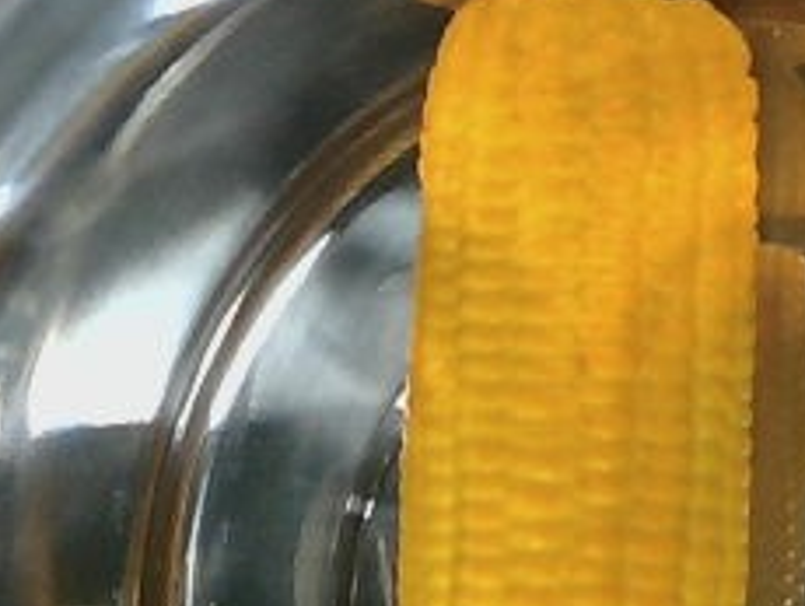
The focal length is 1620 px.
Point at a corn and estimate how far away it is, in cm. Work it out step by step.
Pixel: (575, 474)
Edge pixels: (403, 466), (746, 477)
Size in pixels = sqrt((746 - 403)^2 + (477 - 466)^2) = 343 px
Real size: about 4.4 cm
Distance = focal length * real size / size in pixels = 1620 * 4.4 / 343 = 20.8 cm
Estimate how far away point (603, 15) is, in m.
0.215
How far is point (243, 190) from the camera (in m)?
0.252
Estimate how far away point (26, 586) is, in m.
0.247
